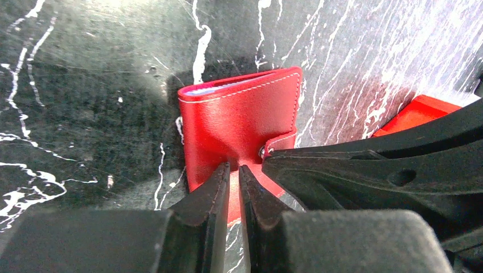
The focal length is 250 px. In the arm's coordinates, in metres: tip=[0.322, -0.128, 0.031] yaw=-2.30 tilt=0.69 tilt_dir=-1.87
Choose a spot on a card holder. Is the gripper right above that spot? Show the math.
Card holder: pixel (238, 109)
Spot straight below the gripper: (232, 167)
Offset right in the picture ≈ 0.004 m
Offset up in the picture ≈ 0.039 m
Picture right, in the arm's axes = (cos(yaw), sin(yaw)) = (cos(-2.30), sin(-2.30)) = (-0.666, -0.746)
Picture up, in the arm's axes = (-sin(yaw), cos(yaw)) = (0.746, -0.666)
Move = offset right · picture right + offset up · picture up = 0.004 · (-0.666, -0.746) + 0.039 · (0.746, -0.666) = (0.026, -0.029) m
Goal = tip + move = (0.322, -0.128) + (0.026, -0.029) = (0.348, -0.157) m
Distance to move = √(0.026² + (-0.029)²) = 0.039 m
Lined up (within 0.02 m)? 0.039 ≥ 0.02, so no
